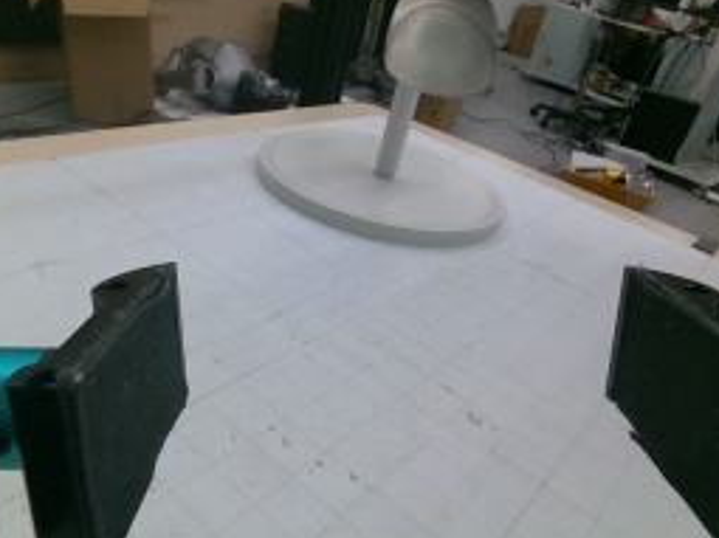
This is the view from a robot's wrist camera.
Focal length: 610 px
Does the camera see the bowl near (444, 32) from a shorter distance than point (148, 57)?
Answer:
yes
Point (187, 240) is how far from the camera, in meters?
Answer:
about 0.370 m
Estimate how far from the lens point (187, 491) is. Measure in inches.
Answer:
about 8.5 in
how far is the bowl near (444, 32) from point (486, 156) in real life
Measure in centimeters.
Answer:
about 28.8 cm
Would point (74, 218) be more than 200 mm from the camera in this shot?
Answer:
yes
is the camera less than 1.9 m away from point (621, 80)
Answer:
no
